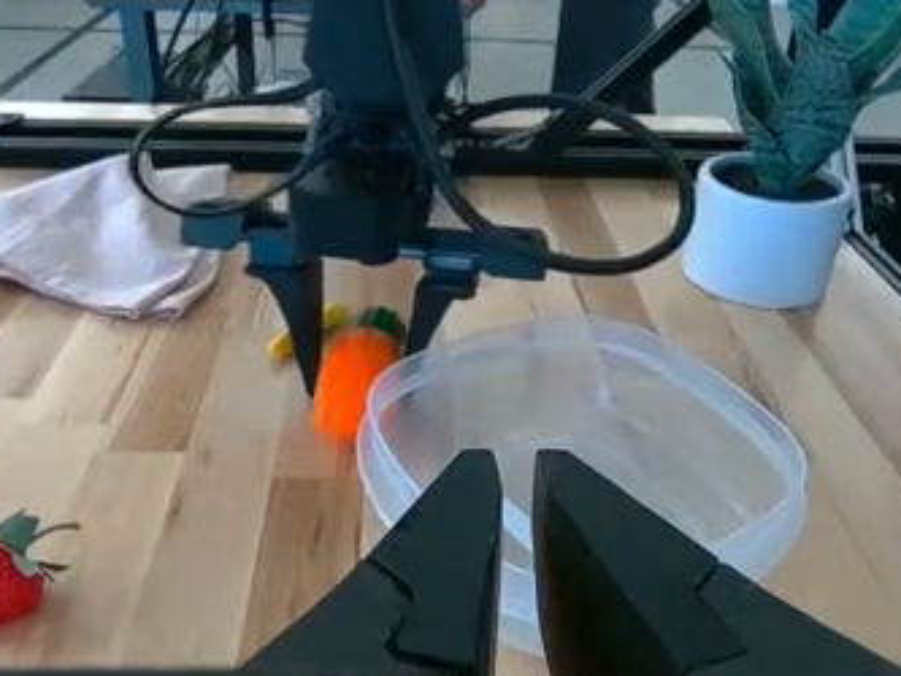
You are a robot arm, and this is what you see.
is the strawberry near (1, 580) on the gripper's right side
Nope

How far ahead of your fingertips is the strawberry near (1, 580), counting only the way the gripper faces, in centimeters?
17.9

